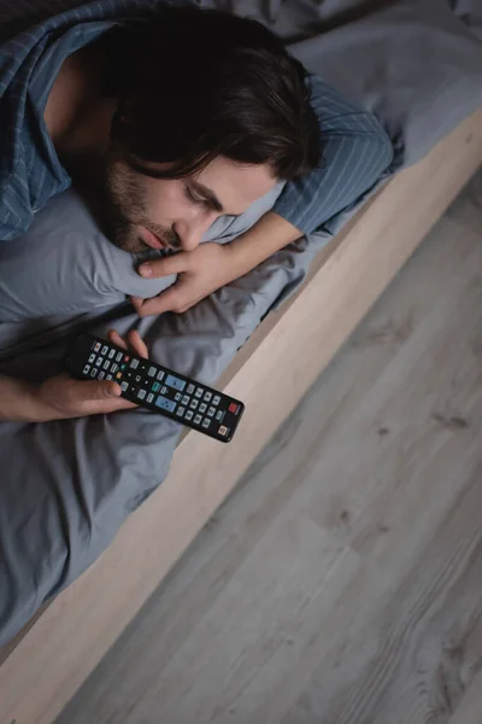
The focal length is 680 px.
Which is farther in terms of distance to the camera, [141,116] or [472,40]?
[472,40]

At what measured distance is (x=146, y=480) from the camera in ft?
2.62

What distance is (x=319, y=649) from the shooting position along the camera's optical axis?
1035 millimetres

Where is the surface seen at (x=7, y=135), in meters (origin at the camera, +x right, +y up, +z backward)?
(-0.26, 0.26, -0.77)

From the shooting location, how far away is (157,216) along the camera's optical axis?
82 centimetres

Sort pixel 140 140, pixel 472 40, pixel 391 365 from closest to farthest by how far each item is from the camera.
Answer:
pixel 140 140 < pixel 472 40 < pixel 391 365

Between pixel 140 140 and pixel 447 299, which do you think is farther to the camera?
pixel 447 299

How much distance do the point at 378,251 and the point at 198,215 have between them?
1.39ft

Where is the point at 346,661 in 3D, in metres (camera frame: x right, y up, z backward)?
(0.16, -0.45, -1.03)

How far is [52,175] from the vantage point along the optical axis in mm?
821

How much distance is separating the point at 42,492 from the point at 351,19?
33.9 inches

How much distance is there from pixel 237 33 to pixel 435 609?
882mm

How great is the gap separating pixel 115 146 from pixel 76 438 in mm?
353

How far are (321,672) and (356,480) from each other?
0.31 m

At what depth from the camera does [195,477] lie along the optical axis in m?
0.94

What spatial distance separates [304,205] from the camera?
944mm

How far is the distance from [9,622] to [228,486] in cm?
42

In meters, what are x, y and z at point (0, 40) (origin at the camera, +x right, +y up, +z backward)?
(-0.31, 0.41, -0.87)

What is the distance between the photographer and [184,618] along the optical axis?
1054 millimetres

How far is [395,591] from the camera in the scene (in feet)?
3.53

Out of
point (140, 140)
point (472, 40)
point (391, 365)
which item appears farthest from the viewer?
point (391, 365)

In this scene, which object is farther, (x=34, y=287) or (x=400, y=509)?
(x=400, y=509)

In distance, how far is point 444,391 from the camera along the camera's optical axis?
123 centimetres
